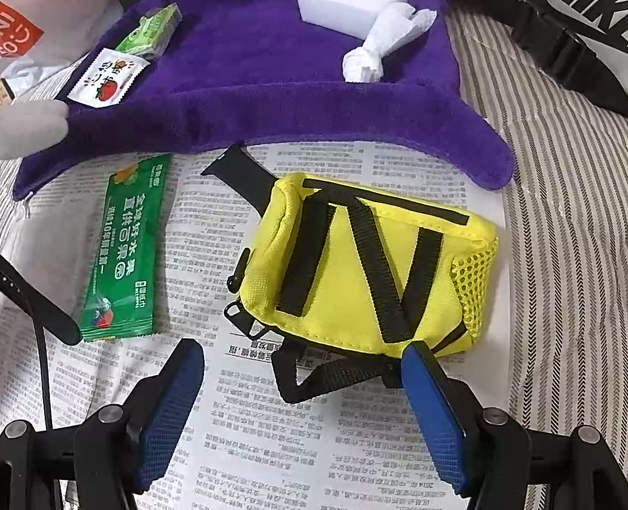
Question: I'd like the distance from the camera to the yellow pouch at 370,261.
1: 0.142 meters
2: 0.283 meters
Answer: 1: 0.142 meters

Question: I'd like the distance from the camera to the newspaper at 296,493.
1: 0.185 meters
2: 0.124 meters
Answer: 2: 0.124 meters

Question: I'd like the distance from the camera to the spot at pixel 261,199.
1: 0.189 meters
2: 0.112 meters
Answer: 1: 0.189 meters

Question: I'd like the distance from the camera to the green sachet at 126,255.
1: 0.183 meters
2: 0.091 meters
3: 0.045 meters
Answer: 1: 0.183 meters

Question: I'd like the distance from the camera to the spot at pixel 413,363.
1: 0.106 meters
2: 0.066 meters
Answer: 1: 0.106 meters

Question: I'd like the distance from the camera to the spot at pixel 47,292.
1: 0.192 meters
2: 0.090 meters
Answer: 1: 0.192 meters

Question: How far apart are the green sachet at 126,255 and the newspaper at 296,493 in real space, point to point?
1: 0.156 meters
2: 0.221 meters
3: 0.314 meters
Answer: 1: 0.156 meters

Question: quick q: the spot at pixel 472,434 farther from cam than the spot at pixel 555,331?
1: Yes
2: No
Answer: 2: No

